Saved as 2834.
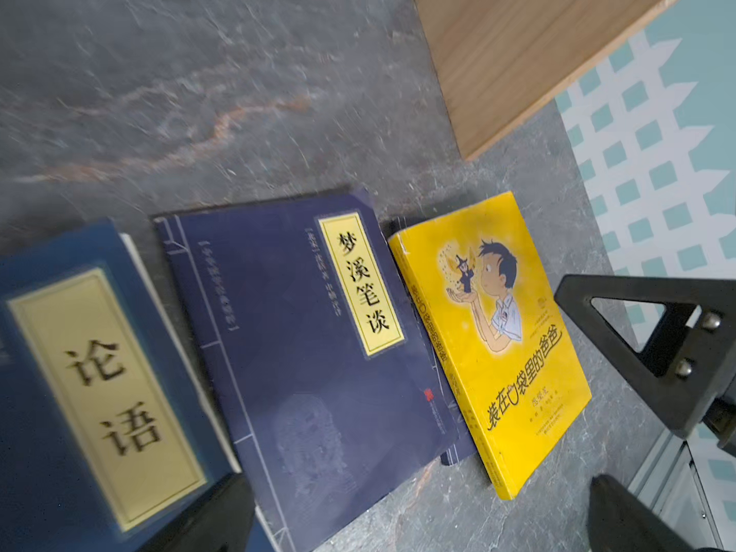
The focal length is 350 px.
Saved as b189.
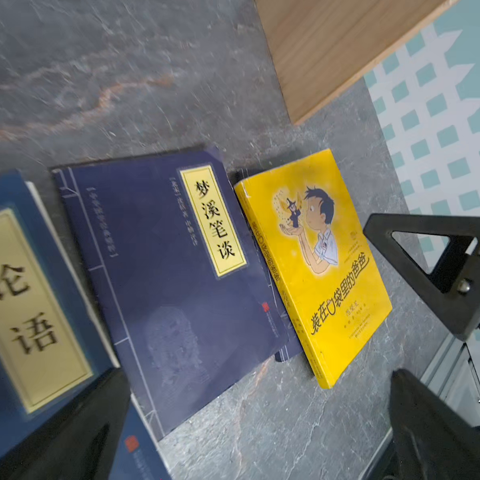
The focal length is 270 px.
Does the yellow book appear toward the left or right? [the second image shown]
Right
